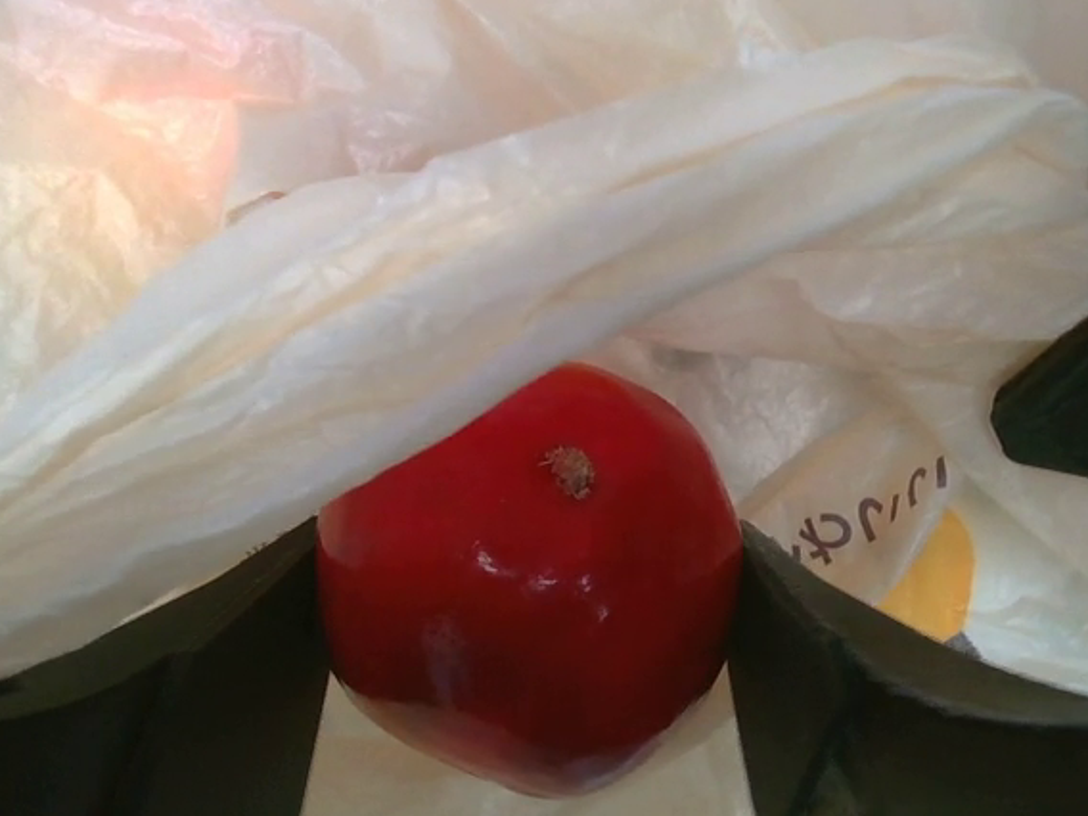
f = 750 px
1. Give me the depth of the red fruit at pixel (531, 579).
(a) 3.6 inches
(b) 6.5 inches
a
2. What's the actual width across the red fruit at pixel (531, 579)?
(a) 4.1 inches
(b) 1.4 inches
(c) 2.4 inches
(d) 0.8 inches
c
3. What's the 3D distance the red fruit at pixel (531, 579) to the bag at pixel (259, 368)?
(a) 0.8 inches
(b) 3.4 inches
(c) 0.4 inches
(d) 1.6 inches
d
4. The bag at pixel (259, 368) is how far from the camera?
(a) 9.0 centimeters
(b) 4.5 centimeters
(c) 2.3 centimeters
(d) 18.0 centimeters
a
